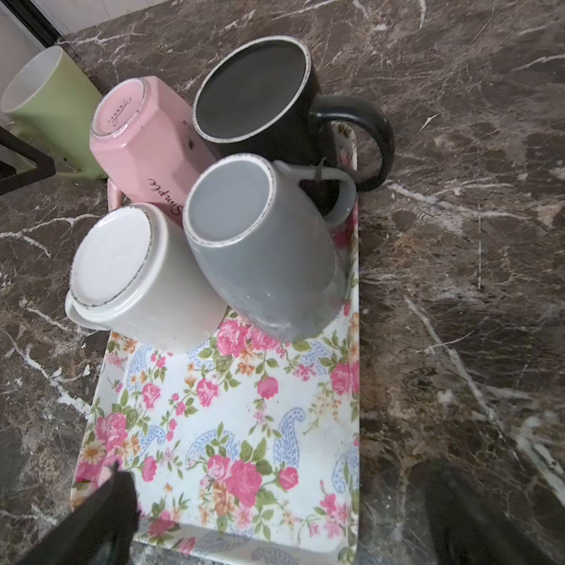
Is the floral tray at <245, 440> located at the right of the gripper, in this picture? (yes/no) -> No
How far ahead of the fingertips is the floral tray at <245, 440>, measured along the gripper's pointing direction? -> 99 mm forward.
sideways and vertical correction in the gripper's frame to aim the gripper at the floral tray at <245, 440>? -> 23 mm left, 95 mm down.
